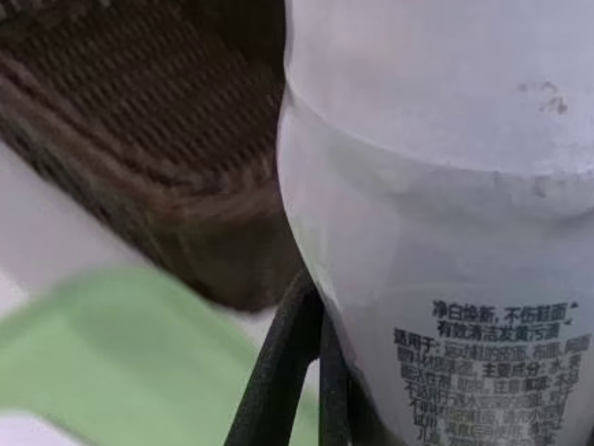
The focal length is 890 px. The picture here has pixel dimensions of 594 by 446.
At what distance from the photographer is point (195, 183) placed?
297mm

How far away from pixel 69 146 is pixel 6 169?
6.34 inches

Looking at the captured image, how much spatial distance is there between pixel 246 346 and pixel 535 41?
0.981 ft

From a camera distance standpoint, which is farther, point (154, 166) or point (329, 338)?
point (154, 166)

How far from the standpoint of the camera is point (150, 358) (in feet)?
1.206

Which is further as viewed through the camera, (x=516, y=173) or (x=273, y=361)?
(x=273, y=361)

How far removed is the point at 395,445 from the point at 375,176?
0.033m

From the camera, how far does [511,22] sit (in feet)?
0.226

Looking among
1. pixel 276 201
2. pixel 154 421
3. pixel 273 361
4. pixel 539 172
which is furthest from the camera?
pixel 154 421

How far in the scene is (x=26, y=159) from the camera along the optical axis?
465 mm

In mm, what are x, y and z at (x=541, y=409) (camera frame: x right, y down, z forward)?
(25, 19, 87)

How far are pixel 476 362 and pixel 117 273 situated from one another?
0.337 m

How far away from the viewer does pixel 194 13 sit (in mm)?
533

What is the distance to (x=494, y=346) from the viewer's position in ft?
0.270

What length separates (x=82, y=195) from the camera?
1.402 ft

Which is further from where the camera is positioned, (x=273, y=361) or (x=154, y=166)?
(x=154, y=166)

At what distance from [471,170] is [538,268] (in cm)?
1.1

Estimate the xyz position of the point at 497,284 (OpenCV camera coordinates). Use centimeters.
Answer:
(1.8, 0.6, 7.9)

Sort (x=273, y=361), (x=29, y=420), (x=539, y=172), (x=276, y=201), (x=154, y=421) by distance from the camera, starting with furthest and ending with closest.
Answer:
(x=154, y=421), (x=29, y=420), (x=276, y=201), (x=273, y=361), (x=539, y=172)

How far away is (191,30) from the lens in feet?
1.731

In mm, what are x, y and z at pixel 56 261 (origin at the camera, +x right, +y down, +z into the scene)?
(-107, 18, 413)

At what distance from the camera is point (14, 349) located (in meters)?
0.373
